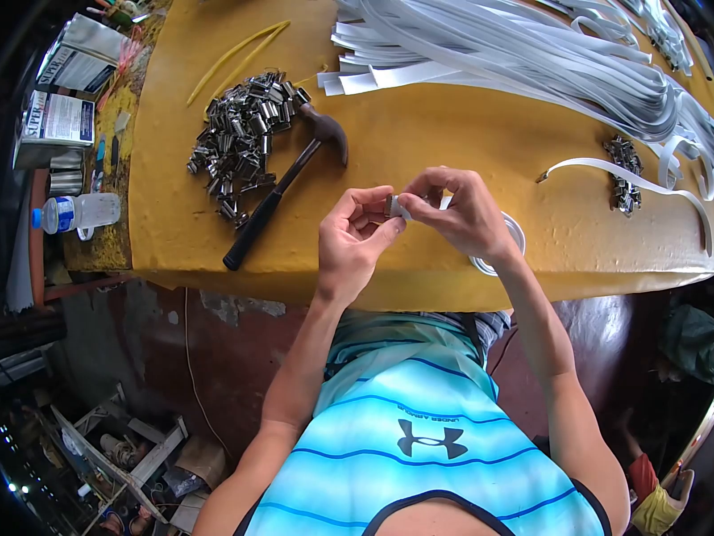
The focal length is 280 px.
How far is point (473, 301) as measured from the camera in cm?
40.1

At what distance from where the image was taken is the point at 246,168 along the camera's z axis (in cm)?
33.6

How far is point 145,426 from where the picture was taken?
129.5 centimetres

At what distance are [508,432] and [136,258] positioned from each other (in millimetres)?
657

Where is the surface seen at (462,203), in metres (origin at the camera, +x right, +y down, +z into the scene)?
(0.100, -0.062, 0.244)

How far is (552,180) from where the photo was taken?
311 mm

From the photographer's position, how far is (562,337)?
0.281 metres

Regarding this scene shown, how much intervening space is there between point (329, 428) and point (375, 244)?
206mm

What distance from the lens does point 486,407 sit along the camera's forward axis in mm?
312

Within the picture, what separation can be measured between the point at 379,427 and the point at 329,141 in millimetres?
336

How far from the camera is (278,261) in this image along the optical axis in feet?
1.222

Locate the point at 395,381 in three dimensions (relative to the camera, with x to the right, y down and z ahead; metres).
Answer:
(0.047, 0.144, 0.324)

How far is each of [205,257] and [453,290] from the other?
0.383m

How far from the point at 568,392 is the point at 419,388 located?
205 mm

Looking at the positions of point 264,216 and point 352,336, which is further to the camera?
point 352,336

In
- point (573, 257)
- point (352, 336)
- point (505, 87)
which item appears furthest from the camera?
point (352, 336)

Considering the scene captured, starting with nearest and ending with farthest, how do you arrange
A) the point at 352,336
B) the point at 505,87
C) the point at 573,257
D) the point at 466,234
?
1. the point at 466,234
2. the point at 505,87
3. the point at 573,257
4. the point at 352,336

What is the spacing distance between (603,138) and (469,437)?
50.6 cm

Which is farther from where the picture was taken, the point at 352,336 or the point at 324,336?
the point at 352,336

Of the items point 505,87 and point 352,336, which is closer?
point 505,87

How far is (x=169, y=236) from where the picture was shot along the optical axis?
1.264ft

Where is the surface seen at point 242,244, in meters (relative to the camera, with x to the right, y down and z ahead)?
(-0.159, -0.032, 0.358)

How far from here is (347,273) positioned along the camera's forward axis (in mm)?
276
